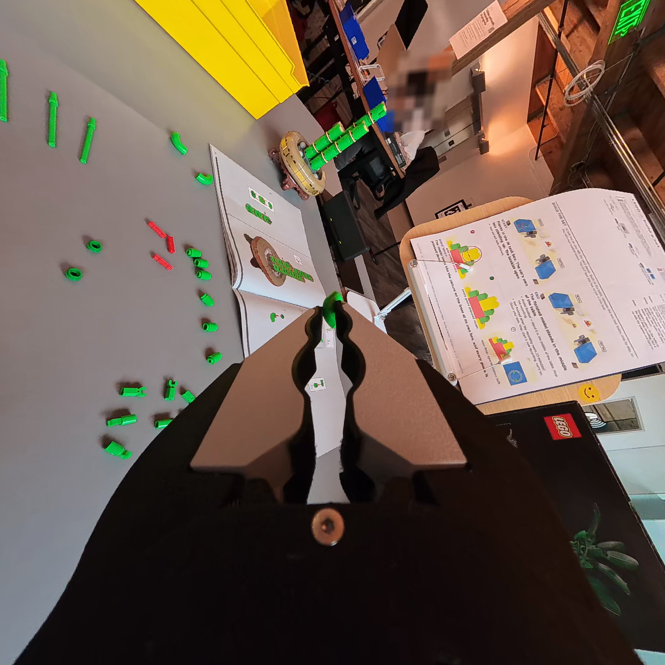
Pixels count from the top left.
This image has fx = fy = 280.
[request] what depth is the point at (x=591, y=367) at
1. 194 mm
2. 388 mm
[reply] 2
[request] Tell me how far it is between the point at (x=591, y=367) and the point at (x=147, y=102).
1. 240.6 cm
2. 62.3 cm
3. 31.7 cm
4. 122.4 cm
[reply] 2
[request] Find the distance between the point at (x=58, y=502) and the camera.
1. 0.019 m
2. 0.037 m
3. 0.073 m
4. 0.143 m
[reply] 4
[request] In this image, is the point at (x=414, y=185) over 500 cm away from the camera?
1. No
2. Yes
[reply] 1
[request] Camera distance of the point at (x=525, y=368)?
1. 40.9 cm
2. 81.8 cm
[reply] 1
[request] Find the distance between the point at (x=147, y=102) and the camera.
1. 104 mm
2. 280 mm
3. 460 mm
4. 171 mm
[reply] 2
